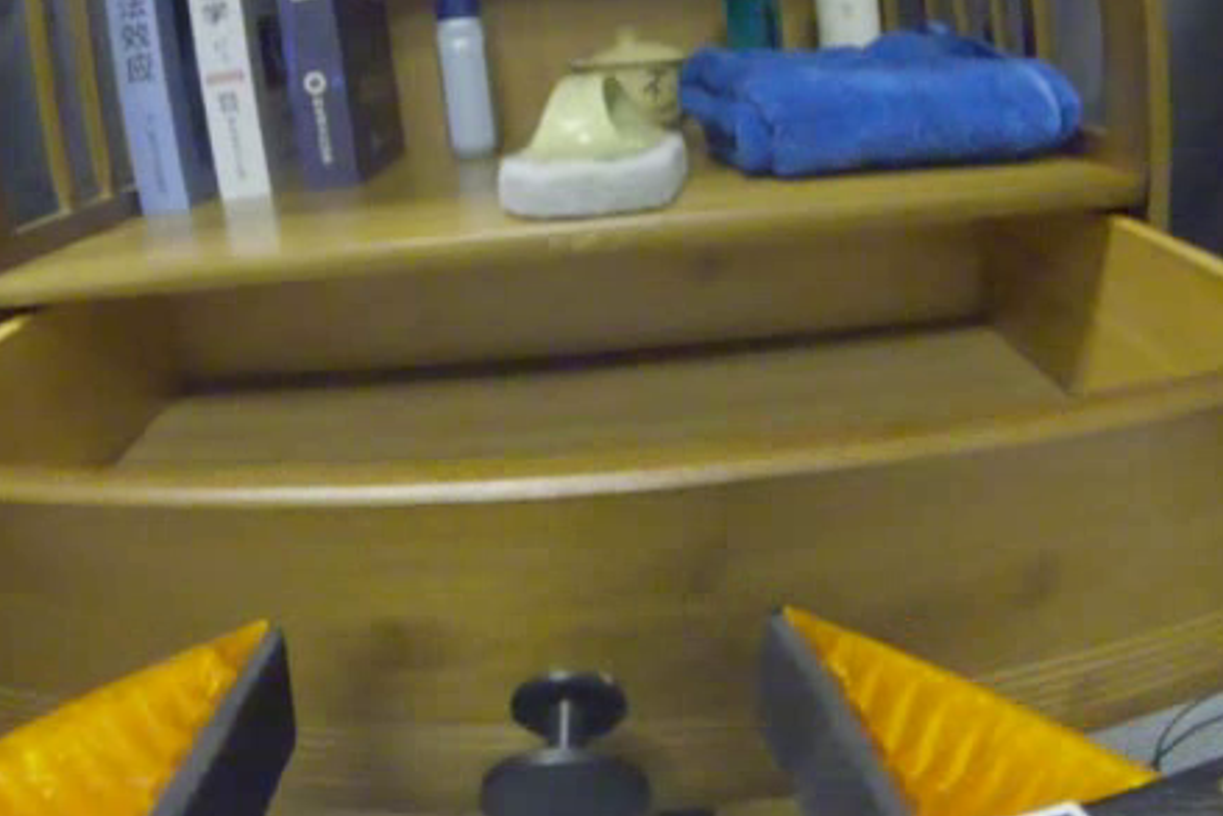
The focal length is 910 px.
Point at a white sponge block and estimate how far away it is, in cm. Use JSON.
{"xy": [561, 185], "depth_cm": 36.4}
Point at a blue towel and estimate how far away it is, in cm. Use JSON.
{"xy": [917, 101], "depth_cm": 38.3}
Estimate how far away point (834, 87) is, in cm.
39.3
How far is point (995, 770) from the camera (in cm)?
8.9
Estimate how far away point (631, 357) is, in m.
0.501
